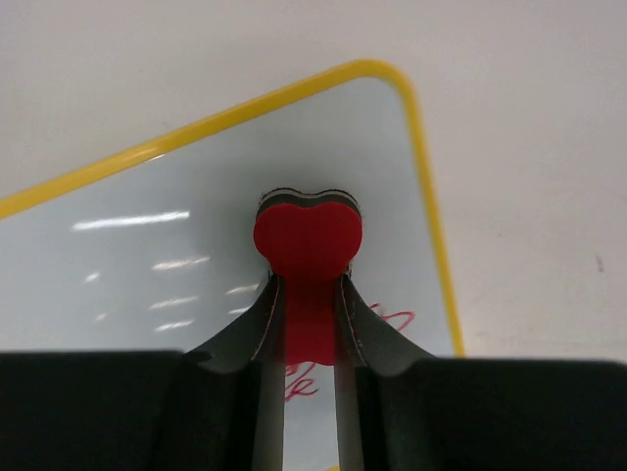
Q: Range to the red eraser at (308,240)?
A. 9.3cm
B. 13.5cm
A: B
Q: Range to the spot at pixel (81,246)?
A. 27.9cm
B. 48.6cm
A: A
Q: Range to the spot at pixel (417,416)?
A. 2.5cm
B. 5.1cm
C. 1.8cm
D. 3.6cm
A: D
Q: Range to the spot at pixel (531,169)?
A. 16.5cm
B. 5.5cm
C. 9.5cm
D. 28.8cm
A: D
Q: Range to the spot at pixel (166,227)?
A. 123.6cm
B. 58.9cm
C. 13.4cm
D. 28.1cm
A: D
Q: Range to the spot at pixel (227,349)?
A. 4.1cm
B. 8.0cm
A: B
